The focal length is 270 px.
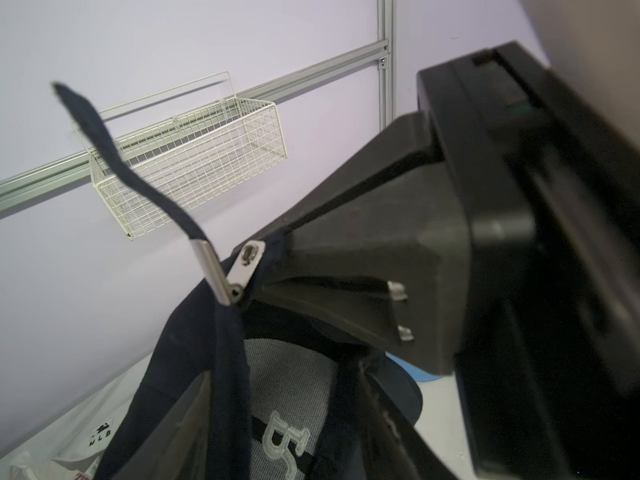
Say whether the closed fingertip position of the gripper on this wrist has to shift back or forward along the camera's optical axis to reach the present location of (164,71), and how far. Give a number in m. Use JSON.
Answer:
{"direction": "forward", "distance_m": 0.312}

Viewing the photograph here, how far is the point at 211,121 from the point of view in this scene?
475 millimetres

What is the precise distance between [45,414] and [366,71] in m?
1.02

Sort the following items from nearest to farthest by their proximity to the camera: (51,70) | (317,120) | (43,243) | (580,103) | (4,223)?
(580,103), (51,70), (4,223), (43,243), (317,120)

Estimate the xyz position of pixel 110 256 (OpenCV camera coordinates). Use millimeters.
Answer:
(-393, 29, 460)

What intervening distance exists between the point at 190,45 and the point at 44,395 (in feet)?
2.21

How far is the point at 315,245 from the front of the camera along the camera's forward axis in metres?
0.07

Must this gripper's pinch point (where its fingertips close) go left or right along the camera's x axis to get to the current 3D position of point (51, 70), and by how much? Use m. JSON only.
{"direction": "left", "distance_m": 0.354}

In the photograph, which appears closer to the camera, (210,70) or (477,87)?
(477,87)

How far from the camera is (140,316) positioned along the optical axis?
54.0 centimetres

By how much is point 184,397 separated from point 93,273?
543mm

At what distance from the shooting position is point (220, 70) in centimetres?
46.3

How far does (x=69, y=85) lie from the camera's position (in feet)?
1.11

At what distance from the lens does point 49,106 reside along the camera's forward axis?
33.2cm

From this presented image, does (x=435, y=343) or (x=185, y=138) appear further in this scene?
(x=185, y=138)

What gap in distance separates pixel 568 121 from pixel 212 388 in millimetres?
104

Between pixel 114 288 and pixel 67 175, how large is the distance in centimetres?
21.7

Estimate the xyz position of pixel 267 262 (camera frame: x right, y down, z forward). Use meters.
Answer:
(-0.017, 0.006, 0.082)

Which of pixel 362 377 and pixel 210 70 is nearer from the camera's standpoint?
pixel 362 377

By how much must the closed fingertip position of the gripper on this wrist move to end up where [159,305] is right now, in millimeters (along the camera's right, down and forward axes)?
(-344, 86, 464)

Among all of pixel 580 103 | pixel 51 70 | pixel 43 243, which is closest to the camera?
pixel 580 103

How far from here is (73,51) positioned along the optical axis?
0.33 m

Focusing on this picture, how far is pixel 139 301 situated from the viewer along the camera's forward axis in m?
0.53

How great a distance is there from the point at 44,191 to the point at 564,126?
54.8 centimetres

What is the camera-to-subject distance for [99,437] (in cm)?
33.0

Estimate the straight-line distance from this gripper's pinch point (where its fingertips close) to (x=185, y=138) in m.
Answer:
0.48

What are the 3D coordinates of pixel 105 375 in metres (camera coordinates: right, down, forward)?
(-0.465, 0.274, 0.535)
